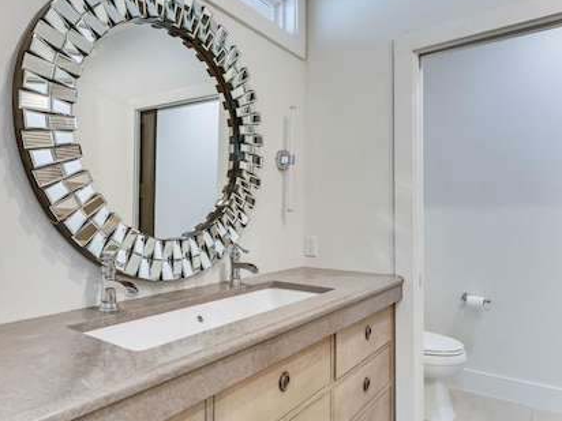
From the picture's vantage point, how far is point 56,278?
3.95 ft

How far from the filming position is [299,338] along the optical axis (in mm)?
1252

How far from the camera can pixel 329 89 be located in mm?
2277

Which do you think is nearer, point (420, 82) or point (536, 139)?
point (420, 82)

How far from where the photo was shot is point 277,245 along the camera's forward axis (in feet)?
7.07

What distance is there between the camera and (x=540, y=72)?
264 cm

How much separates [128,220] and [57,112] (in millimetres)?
414

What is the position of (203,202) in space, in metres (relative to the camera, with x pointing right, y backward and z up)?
(-0.33, -1.75, 0.04)

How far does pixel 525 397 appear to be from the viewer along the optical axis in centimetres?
266

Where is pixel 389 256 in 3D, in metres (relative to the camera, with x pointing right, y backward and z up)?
(0.53, -2.08, -0.23)

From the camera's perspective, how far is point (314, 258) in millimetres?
2312

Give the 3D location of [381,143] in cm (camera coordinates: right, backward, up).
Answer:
(49, -210, 33)

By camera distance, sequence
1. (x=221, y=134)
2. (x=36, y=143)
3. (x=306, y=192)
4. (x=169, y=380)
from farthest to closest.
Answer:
1. (x=306, y=192)
2. (x=221, y=134)
3. (x=36, y=143)
4. (x=169, y=380)

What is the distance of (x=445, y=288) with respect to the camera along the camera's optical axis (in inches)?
115

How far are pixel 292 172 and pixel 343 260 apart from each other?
0.54 metres

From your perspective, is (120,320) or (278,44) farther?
(278,44)

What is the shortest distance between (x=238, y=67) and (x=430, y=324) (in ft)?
7.19

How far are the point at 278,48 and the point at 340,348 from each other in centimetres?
150

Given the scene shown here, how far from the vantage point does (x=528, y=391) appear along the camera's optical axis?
8.70 ft

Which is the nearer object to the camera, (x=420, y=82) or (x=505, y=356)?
(x=420, y=82)

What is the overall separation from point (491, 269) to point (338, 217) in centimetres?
123

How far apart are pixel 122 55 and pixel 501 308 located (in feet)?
8.66

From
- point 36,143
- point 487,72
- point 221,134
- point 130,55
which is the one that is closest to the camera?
point 36,143
